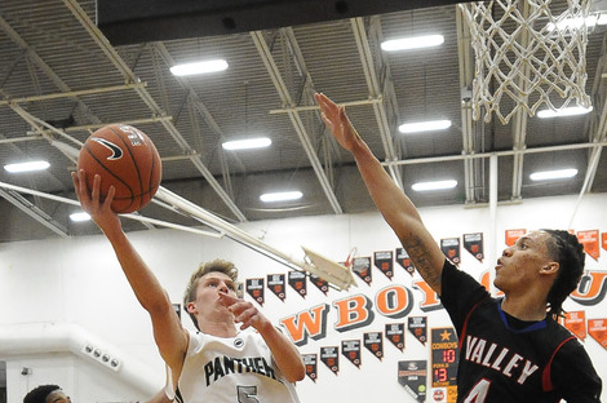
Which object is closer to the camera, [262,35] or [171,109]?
[262,35]

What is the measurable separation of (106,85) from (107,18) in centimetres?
1520

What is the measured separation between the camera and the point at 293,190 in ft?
73.8

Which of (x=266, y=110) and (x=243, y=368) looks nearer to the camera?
(x=243, y=368)

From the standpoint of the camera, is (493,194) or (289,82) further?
(493,194)

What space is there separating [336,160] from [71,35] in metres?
7.86

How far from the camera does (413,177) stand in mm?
22119

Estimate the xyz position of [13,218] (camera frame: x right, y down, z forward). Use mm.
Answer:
(-7106, 428, 24217)

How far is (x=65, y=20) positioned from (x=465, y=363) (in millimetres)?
13462

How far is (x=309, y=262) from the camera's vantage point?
20890mm

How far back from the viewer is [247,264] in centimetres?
2242

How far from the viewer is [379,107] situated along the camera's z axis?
17899mm

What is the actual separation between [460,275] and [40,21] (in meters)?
13.3

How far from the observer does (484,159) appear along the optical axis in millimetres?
21449

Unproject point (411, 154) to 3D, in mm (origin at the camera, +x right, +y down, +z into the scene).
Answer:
(2406, -1051, 21940)

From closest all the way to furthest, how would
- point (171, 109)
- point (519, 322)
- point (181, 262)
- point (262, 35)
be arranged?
point (519, 322) < point (262, 35) < point (171, 109) < point (181, 262)

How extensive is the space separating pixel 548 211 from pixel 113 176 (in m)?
18.5

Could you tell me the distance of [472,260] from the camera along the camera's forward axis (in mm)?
21344

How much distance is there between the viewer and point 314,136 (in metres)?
20.1

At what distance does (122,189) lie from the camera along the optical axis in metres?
3.99

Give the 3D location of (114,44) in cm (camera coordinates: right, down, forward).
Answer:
(-69, -57, 359)

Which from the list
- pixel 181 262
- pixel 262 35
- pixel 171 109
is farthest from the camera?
pixel 181 262

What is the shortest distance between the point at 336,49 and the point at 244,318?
13575mm
